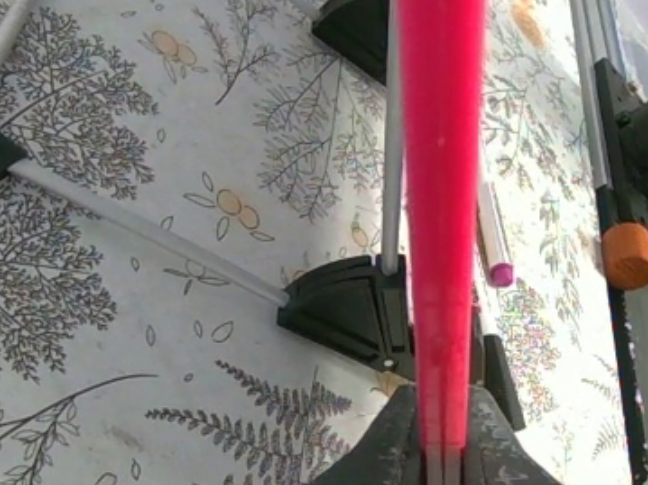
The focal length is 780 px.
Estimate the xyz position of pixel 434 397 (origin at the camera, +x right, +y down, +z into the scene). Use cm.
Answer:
(1.4, 1.9, 9.5)

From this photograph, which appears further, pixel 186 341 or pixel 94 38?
pixel 94 38

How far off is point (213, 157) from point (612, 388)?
236 millimetres

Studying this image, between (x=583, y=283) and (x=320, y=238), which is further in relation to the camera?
(x=583, y=283)

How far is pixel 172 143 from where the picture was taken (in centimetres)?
25.5

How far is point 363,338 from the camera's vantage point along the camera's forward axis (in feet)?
0.84

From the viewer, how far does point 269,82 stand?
0.31 metres

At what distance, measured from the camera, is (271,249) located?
260 mm

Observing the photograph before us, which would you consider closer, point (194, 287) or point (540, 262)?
point (194, 287)

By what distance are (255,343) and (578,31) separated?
515mm

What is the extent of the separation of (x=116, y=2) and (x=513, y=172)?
227mm

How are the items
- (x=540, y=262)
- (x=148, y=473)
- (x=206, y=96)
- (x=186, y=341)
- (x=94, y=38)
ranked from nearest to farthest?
(x=148, y=473), (x=186, y=341), (x=94, y=38), (x=206, y=96), (x=540, y=262)

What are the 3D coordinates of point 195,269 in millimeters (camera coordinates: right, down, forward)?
(-36, 8, 235)

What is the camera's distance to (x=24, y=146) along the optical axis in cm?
21.9

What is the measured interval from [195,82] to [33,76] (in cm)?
5.8

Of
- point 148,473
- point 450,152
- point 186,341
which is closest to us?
point 450,152

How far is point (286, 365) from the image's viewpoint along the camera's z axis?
0.24m

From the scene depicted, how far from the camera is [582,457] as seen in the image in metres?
0.32

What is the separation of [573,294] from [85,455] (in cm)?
28.4

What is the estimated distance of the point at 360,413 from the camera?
0.25 metres

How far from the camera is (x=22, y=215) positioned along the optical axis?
0.21 meters

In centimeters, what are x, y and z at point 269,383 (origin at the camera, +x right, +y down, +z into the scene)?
(-1.5, 4.1, 23.0)

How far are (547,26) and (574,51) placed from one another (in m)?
0.04
